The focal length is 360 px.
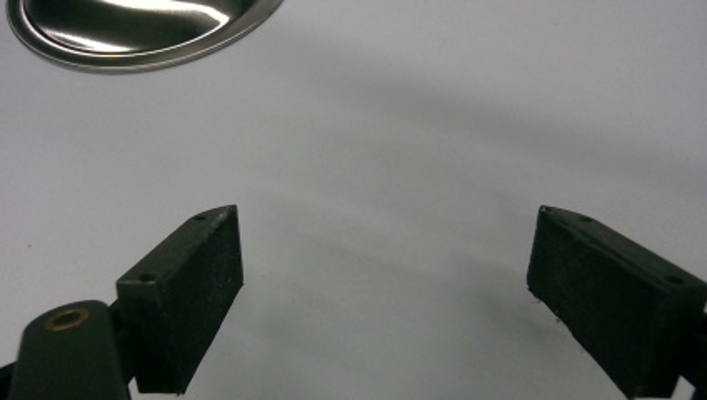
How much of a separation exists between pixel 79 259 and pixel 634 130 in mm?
207

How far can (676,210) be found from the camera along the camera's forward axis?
0.406 ft

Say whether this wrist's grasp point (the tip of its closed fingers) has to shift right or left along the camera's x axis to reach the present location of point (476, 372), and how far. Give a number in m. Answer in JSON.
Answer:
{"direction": "right", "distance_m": 0.026}

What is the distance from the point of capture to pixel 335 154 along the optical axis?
0.14 meters

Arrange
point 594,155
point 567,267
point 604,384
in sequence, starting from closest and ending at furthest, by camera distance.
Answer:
point 567,267, point 604,384, point 594,155

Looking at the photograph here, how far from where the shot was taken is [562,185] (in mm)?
129

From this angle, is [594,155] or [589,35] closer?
[594,155]

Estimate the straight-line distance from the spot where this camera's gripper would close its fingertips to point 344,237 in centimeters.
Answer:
1.6

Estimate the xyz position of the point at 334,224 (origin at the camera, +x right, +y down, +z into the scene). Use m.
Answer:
(-0.006, 0.008, 0.124)

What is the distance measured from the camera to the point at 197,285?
6.6 centimetres

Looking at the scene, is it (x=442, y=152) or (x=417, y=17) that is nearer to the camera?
(x=442, y=152)

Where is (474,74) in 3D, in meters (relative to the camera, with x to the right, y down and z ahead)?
(0.052, -0.053, 0.154)

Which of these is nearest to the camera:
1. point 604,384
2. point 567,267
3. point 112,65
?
point 567,267

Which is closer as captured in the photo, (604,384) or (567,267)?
(567,267)

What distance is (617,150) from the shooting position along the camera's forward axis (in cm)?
13.5

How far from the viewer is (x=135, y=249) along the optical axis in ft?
0.40

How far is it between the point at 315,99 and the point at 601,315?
120 millimetres

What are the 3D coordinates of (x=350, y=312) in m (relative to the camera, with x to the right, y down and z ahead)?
(-0.001, 0.034, 0.111)

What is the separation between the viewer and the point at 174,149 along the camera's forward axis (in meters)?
0.14

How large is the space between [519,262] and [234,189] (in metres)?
0.10

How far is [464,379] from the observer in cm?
10.2

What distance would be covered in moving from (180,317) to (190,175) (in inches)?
3.35

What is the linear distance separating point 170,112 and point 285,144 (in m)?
0.05

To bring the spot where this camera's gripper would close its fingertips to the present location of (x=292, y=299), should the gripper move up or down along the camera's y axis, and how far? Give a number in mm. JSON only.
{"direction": "down", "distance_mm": 24}

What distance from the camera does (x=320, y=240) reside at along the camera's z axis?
0.12 metres

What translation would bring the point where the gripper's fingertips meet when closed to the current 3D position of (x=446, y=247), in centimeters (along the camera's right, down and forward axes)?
(2.2, 0.9, 0.7)

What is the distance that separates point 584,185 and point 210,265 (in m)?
0.13
